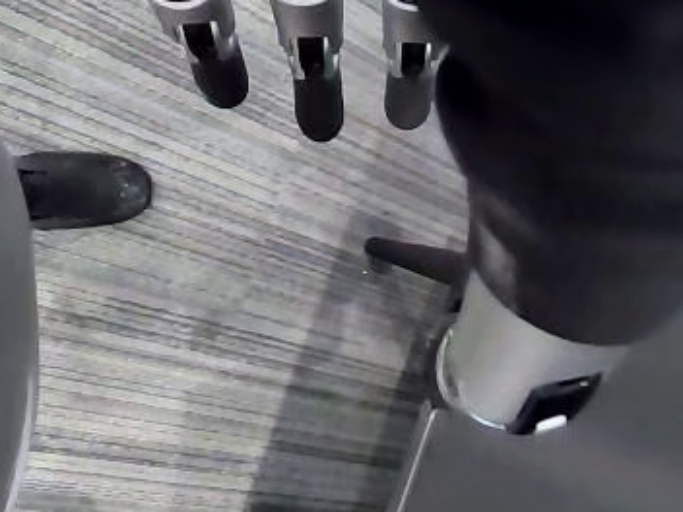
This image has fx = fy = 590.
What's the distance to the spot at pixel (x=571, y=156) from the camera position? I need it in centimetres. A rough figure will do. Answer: 6 centimeters
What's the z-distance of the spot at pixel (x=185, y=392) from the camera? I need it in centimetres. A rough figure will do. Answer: 60 centimeters
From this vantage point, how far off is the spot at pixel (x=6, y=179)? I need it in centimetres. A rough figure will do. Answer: 16 centimeters
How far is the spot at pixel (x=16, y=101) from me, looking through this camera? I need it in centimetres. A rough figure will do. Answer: 50 centimeters
